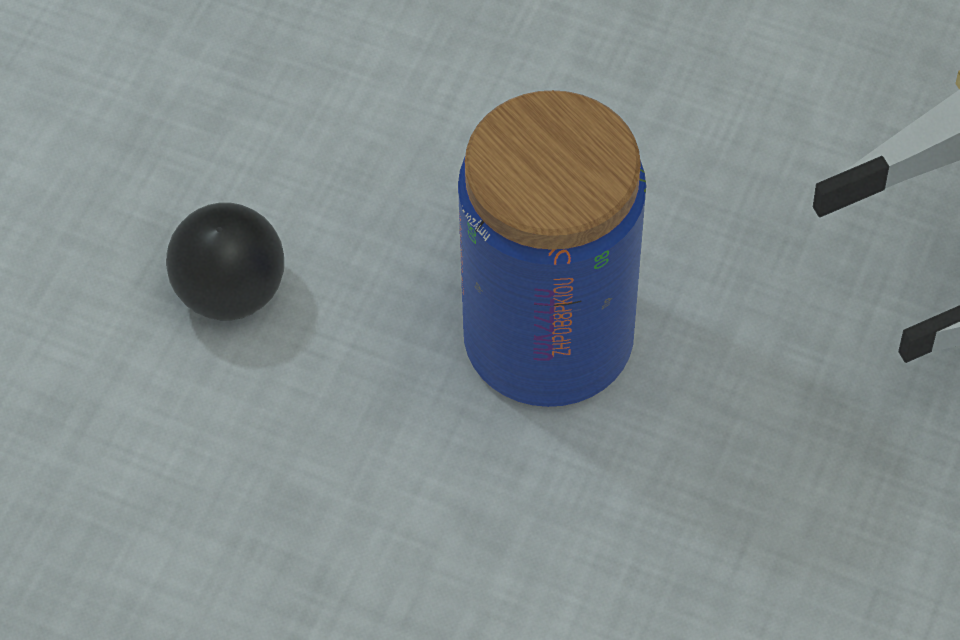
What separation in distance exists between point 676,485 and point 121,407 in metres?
0.27

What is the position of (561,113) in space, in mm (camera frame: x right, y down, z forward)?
(36, -90, 1064)

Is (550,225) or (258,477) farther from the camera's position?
(258,477)

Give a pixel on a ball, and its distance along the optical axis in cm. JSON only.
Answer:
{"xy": [225, 261], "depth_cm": 114.7}

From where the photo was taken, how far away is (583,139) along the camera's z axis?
105.7cm

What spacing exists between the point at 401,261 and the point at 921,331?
31.5cm

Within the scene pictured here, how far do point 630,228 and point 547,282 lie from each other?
4.3 centimetres

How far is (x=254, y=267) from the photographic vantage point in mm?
1152

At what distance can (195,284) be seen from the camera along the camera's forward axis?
1.15 meters

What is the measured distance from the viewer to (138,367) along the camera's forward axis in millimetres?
1178

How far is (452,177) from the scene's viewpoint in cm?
123.2

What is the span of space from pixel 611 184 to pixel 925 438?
0.722 ft

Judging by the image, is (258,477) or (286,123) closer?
(258,477)

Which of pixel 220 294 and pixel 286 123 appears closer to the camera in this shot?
pixel 220 294

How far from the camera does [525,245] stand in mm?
1045

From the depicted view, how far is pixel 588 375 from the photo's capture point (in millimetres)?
1140

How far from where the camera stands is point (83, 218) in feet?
4.01

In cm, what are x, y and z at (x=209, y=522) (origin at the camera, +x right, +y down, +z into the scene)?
(-12.6, 9.4, 113.5)
